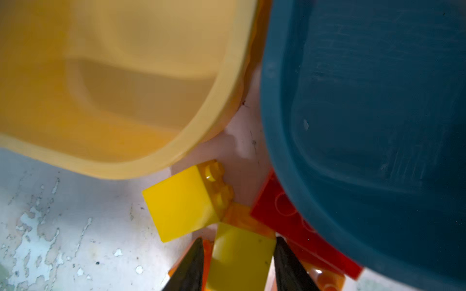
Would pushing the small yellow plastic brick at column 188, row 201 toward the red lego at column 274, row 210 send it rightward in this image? yes
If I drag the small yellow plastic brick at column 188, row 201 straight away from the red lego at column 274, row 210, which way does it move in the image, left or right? left
